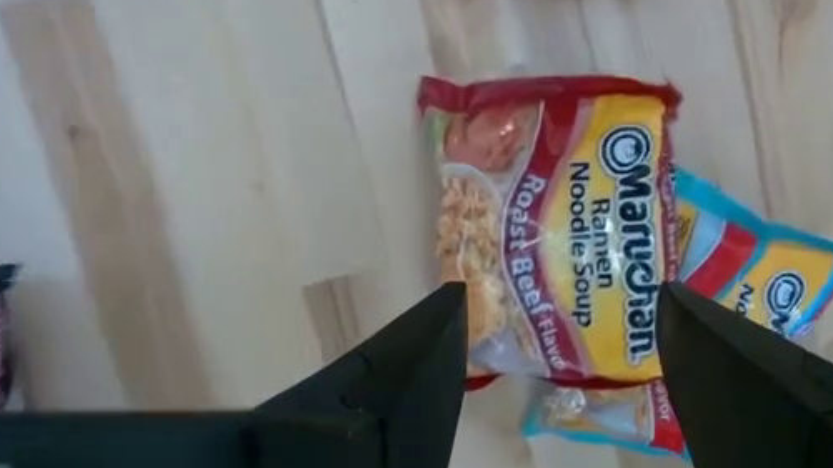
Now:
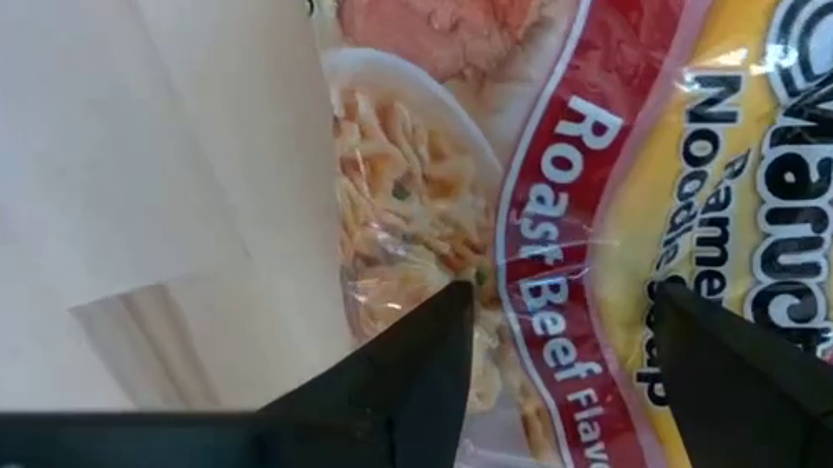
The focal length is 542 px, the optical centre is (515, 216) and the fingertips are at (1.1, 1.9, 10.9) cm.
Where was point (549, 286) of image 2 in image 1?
[524, 263]
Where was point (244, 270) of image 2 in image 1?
[385, 272]
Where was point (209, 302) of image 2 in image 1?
[365, 287]
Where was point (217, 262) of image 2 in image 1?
[373, 267]
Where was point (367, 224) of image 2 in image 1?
[451, 232]
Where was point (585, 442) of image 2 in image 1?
[547, 346]
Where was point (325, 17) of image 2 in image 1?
[440, 152]
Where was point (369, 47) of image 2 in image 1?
[458, 162]
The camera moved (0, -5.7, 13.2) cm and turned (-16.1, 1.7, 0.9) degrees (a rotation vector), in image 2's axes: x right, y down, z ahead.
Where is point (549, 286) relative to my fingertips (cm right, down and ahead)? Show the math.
Same point in image 1: (524, 263)
Lens distortion: small
Without the rotation = (524, 263) rotated by (16.1, -1.7, -0.9) degrees = (507, 109)
Parallax in y = 109 − 286 = -177 px
Pixels from centre = 109 − 216 = -107 px
Depth = (focal length × move down − pixels from centre × move ahead) ÷ parallax = (542 × (-5.7) − (-107) × 13.2) ÷ (-177) = (-3089.4 − (-1412.4)) ÷ (-177) = -1677 ÷ (-177) = 9.5 cm
Right of the camera = (x − centre x) × depth ÷ focal length = (549 − 515) × 9.5 ÷ 542 = 0.6 cm
Down from the camera = (y − centre y) × depth ÷ focal length = (286 − 216) × 9.5 ÷ 542 = 1.2 cm
Offset = (right, down, depth) − fingertips = (0.6, 1.2, 9.5) − (1.1, 1.9, 10.9) = (-0.5, -0.7, -1.4) cm
Would the fingertips close on that exact spot? maybe
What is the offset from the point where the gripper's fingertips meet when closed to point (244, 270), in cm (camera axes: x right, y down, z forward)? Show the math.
Same point in image 1: (385, 272)
Lens distortion: small
Without the rotation = (385, 272) rotated by (16.1, -1.7, -0.9) degrees = (366, 121)
Parallax in y = 121 − 270 = -149 px
Pixels from centre = 121 − 216 = -95 px
Depth = (focal length × move down − pixels from centre × move ahead) ÷ parallax = (542 × (-5.7) − (-95) × 13.2) ÷ (-149) = (-3089.4 − (-1254)) ÷ (-149) = -1835.4 ÷ (-149) = 12.3 cm
Right of the camera = (x − centre x) × depth ÷ focal length = (244 − 515) × 12.3 ÷ 542 = -6.2 cm
Down from the camera = (y − centre y) × depth ÷ focal length = (270 − 216) × 12.3 ÷ 542 = 1.2 cm
Offset = (right, down, depth) − fingertips = (-6.2, 1.2, 12.3) − (1.1, 1.9, 10.9) = (-7.3, -0.7, 1.4) cm
Would the fingertips close on that exact spot? no
